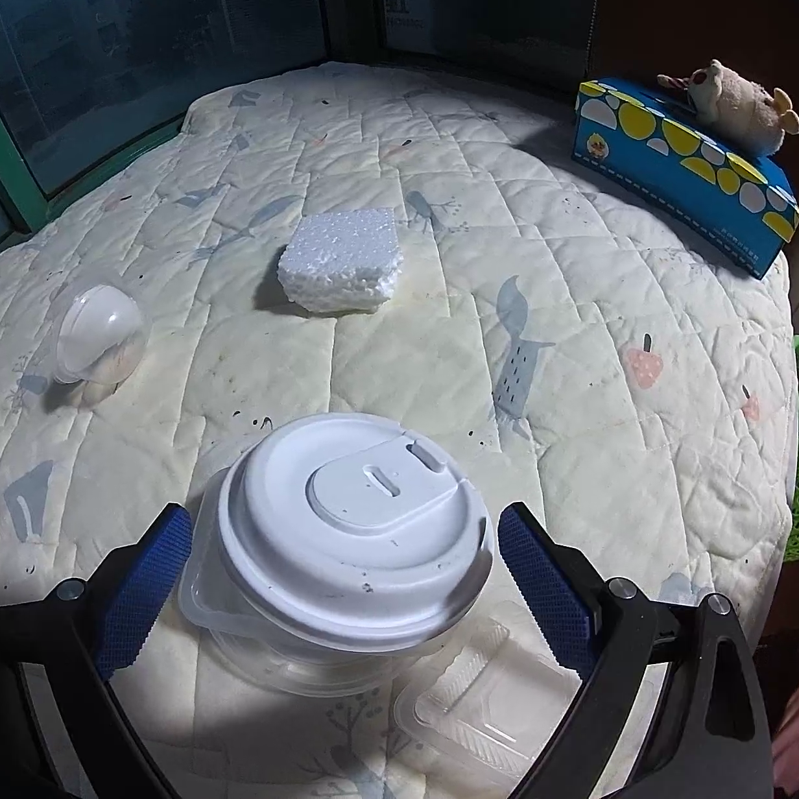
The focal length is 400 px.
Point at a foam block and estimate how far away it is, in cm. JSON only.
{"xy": [338, 270], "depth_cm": 19.3}
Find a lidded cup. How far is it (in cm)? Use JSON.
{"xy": [356, 527], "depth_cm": 10.5}
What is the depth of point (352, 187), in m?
0.282
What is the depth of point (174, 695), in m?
0.121
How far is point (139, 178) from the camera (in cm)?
36.1
